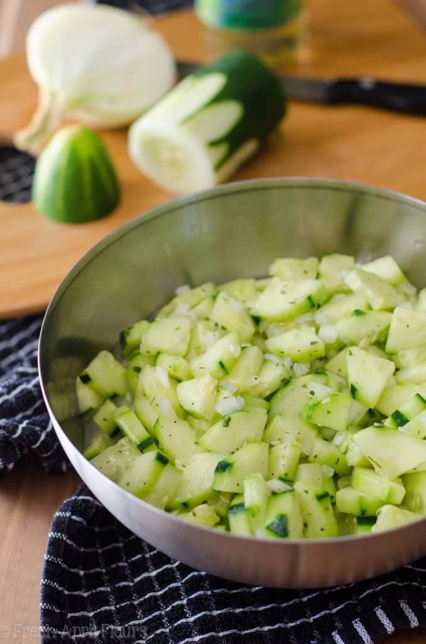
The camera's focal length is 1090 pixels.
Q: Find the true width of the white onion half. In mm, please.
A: 73
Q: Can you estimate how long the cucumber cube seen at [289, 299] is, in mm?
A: 33
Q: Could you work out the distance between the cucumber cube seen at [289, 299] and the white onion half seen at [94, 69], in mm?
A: 208
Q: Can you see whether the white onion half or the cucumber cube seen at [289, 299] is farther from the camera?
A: white onion half
